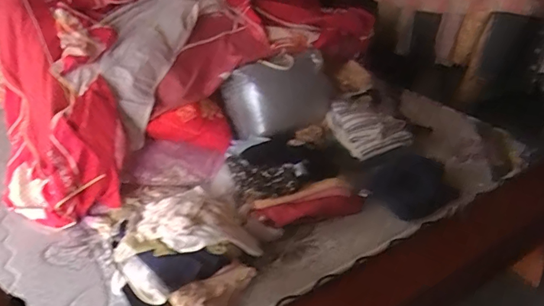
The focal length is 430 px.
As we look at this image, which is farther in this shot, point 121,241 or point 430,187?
point 430,187

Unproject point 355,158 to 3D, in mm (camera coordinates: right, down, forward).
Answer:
(284, 17, 1468)

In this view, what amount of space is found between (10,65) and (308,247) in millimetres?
1154

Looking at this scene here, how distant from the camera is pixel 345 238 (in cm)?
123.0

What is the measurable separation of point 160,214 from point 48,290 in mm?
358

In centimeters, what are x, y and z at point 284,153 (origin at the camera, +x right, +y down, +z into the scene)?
(4.3, 0.3, 146.7)

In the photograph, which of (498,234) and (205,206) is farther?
(498,234)

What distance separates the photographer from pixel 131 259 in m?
1.09

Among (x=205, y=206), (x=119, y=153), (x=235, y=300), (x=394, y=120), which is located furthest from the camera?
(x=394, y=120)

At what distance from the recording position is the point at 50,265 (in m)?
1.21

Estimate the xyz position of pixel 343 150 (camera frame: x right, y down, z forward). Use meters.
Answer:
(0.244, -0.007, 1.474)

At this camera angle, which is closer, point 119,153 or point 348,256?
point 348,256

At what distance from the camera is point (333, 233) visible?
4.146 feet

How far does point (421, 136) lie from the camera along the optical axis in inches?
58.79

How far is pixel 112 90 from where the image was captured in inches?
52.35

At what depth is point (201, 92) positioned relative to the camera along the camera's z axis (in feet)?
4.78

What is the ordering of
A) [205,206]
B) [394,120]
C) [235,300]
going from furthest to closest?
[394,120]
[205,206]
[235,300]

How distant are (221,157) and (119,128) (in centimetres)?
33.8

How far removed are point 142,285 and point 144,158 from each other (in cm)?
46.9

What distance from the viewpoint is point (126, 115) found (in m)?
1.34

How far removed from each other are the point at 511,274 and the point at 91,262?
1.43 m

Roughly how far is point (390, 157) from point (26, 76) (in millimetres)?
1223

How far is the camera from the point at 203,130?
1.45 metres
